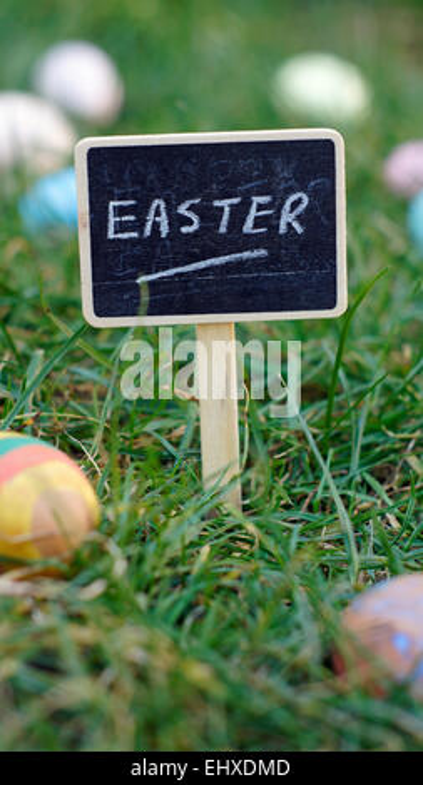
<question>What depth would a depth sensor at the camera report for the wooden stake?</question>
<answer>524mm.</answer>
<question>Estimate the camera's range to the easter egg at (321, 87).</question>
<answer>916mm.</answer>
<question>What distance is the blue easter egg at (50, 202) from the camera at?</question>
<answer>743mm.</answer>
<question>Distance from camera: which is greater, the wooden frame of sign or pixel (313, 89)?</question>
<answer>Pixel (313, 89).</answer>
<question>How far is the wooden frame of sign at (213, 246) away from the wooden stake at (218, 406)?</question>
<answer>57mm.</answer>
<question>Looking at this photo, what's the depth of pixel (366, 568)?</question>
<answer>508mm.</answer>
<question>depth of pixel (50, 498)</question>
<answer>463mm.</answer>
<question>How far away from the viewer does pixel (163, 343) sit?</question>
<answer>592mm.</answer>
